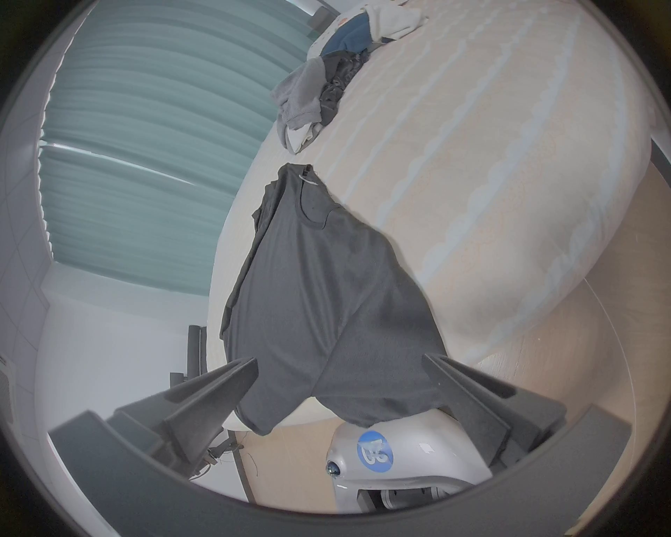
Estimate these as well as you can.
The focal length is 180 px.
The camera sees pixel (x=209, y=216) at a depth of 1552 millimeters.
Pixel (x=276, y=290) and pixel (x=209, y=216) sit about 1786 millimeters from each other.
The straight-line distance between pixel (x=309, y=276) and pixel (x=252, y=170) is 1036 millimeters.
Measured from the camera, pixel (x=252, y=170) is 952 millimeters away.
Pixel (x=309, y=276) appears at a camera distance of 248 millimeters.
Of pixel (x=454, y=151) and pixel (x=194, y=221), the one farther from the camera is pixel (x=194, y=221).
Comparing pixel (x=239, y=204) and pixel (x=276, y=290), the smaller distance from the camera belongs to pixel (x=276, y=290).
